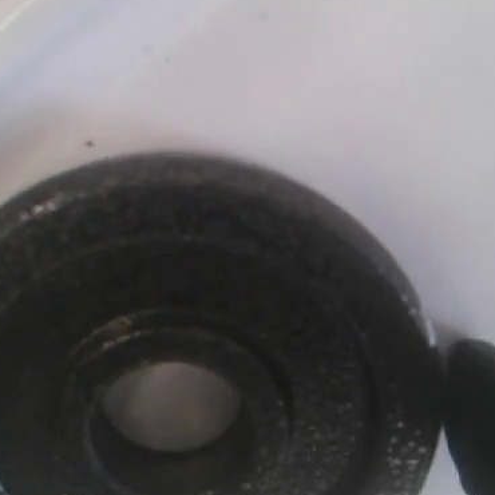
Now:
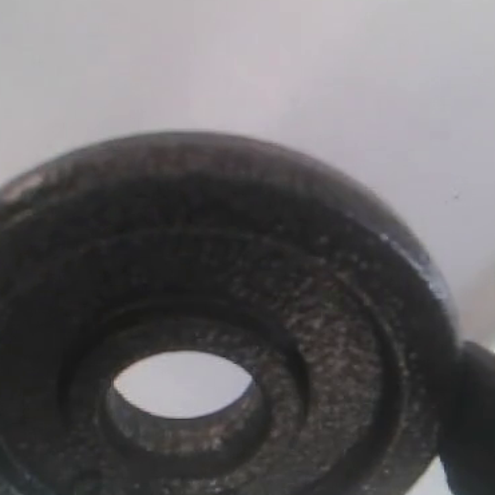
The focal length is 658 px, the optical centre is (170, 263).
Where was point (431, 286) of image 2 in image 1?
moved
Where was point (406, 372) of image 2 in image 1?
moved
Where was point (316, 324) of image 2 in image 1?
moved
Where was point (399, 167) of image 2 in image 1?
out of view
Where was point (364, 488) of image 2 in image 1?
moved
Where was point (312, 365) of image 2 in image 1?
moved
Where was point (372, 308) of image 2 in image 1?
moved
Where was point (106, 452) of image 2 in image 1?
moved
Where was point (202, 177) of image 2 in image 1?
moved
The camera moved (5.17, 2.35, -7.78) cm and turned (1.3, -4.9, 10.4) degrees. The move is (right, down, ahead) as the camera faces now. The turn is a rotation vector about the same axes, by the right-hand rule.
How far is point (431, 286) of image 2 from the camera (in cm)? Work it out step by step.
Same point in image 1: it moved, so can't triangulate
Depth ~ 9.2 cm
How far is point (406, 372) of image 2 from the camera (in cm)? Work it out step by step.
Same point in image 1: it moved, so can't triangulate
Depth ~ 9.5 cm
